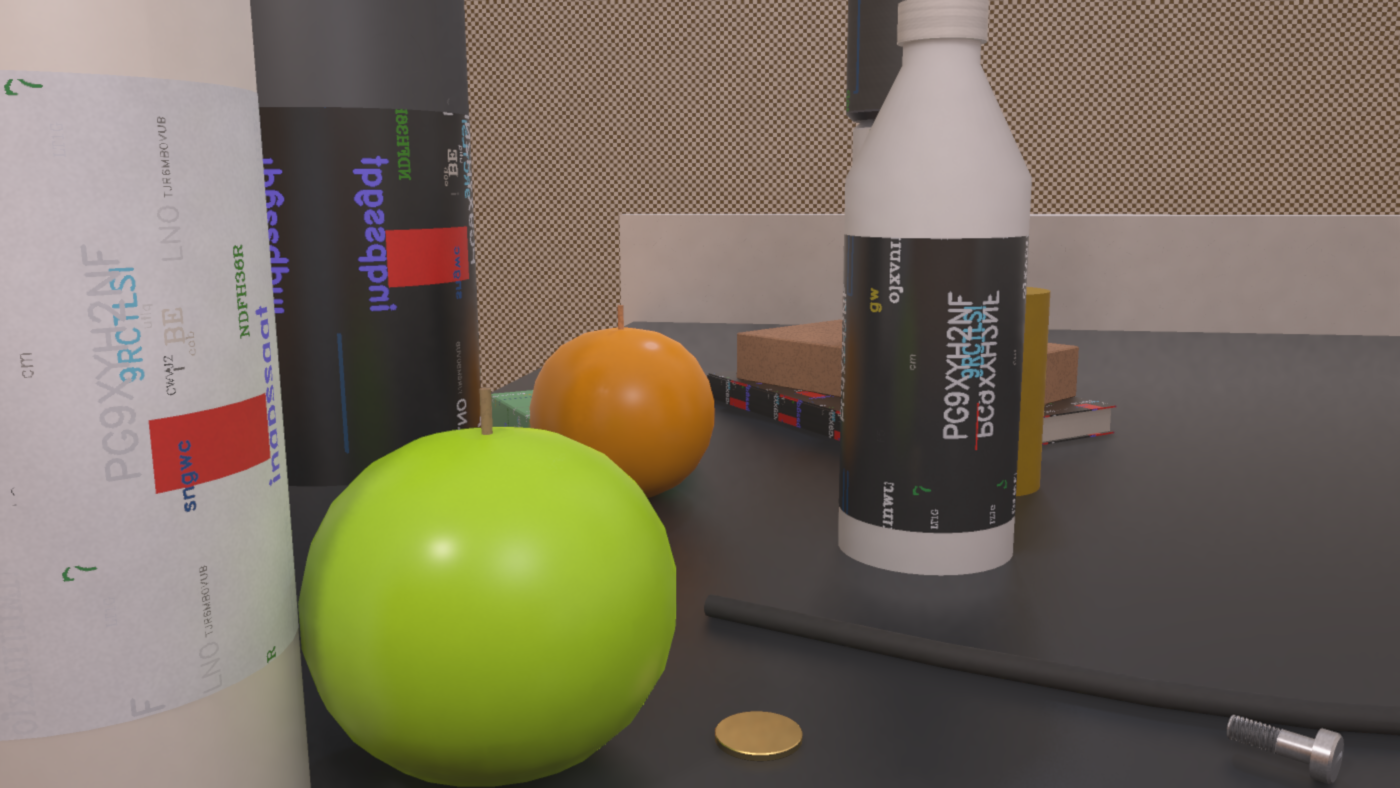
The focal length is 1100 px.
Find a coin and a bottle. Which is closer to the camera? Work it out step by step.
Coin: pixel (758, 736), depth ~ 26.4 cm
Bottle: pixel (934, 310), depth ~ 36.1 cm
Depths: 26.4 < 36.1
Closer: coin
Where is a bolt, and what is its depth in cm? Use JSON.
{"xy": [1293, 746], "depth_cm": 24.9}
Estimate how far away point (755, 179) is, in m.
2.740
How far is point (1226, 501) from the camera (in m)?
0.464
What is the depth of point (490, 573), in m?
0.214
